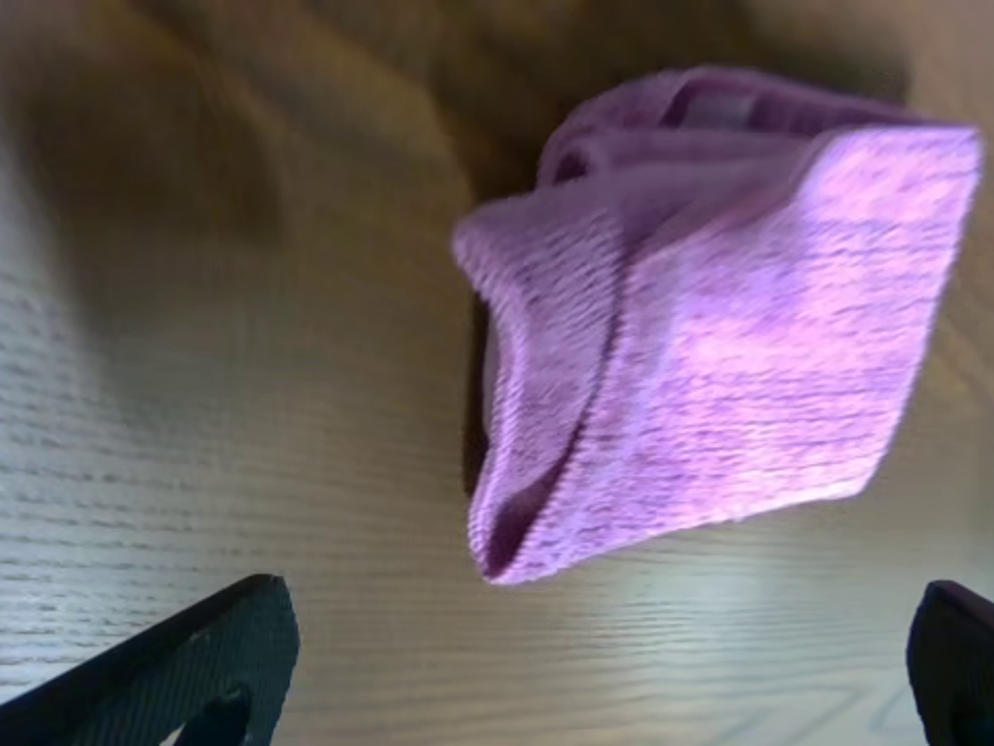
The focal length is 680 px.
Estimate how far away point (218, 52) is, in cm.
11.7
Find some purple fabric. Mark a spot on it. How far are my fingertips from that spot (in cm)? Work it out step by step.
Where the fingertips would meet: pixel (588, 612), depth ≈ 9.5 cm
Purple fabric: pixel (711, 270), depth ≈ 13.9 cm
Forward = object depth − fingertip depth = 13.9 − 9.5 = 4.4 cm
Right of the fingertips ≈ 2.5 cm
Down from the fingertips ≈ -5.5 cm
Straight-line distance = √(forward² + right² + down²) = √(4.4² + 2.5² + (-5.5)²) = 7.5 cm
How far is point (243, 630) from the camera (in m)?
0.085
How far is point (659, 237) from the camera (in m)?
0.129
